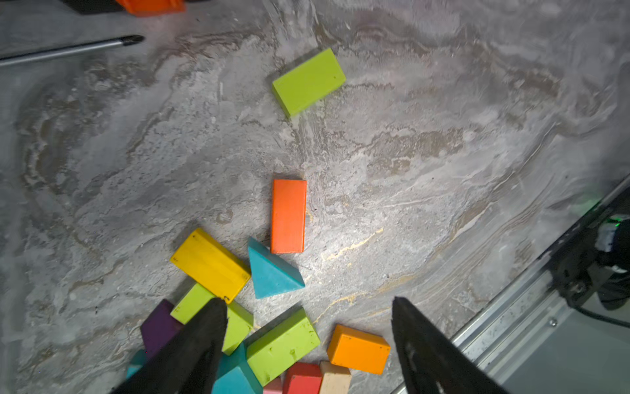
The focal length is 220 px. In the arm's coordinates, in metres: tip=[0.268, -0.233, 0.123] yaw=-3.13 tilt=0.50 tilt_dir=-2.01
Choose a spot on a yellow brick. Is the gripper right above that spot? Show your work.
Yellow brick: at (210, 265)
Spot straight below the gripper: (284, 246)
Error right in the picture ≈ -0.060 m
Error up in the picture ≈ -0.011 m
Picture right, in the arm's axes = (cos(yaw), sin(yaw)) = (cos(-3.13), sin(-3.13)) = (-1.000, -0.012)
Picture up, in the arm's axes = (-sin(yaw), cos(yaw)) = (0.012, -1.000)
Move = error right × picture right + error up × picture up = -0.060 × (-1.000, -0.012) + (-0.011) × (0.012, -1.000) = (0.060, 0.012) m
Target = tip + move = (0.268, -0.233) + (0.060, 0.012) = (0.328, -0.221) m
Length of the move = √(0.060² + 0.012²) = 0.061 m
Lined up (within 0.02 m)? 0.061 ≥ 0.02, so no
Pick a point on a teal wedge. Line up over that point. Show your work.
Teal wedge: at (273, 272)
Spot straight below the gripper: (284, 246)
Error right in the picture ≈ -0.010 m
Error up in the picture ≈ -0.015 m
Picture right, in the arm's axes = (cos(yaw), sin(yaw)) = (cos(-3.13), sin(-3.13)) = (-1.000, -0.012)
Picture up, in the arm's axes = (-sin(yaw), cos(yaw)) = (0.012, -1.000)
Move = error right × picture right + error up × picture up = -0.010 × (-1.000, -0.012) + (-0.015) × (0.012, -1.000) = (0.010, 0.015) m
Target = tip + move = (0.268, -0.233) + (0.010, 0.015) = (0.278, -0.218) m
Length of the move = √(0.010² + 0.015²) = 0.018 m
Already lined up (within 0.02 m)? 0.018 < 0.02, so yes
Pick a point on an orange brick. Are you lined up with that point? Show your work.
Orange brick: at (288, 216)
Spot straight below the gripper: (284, 246)
Error right in the picture ≈ 0.003 m
Error up in the picture ≈ 0.024 m
Picture right, in the arm's axes = (cos(yaw), sin(yaw)) = (cos(-3.13), sin(-3.13)) = (-1.000, -0.012)
Picture up, in the arm's axes = (-sin(yaw), cos(yaw)) = (0.012, -1.000)
Move = error right × picture right + error up × picture up = 0.003 × (-1.000, -0.012) + 0.024 × (0.012, -1.000) = (-0.003, -0.024) m
Target = tip + move = (0.268, -0.233) + (-0.003, -0.024) = (0.265, -0.257) m
Length of the move = √((-0.003)² + (-0.024)²) = 0.024 m
Lined up (within 0.02 m)? 0.024 ≥ 0.02, so no
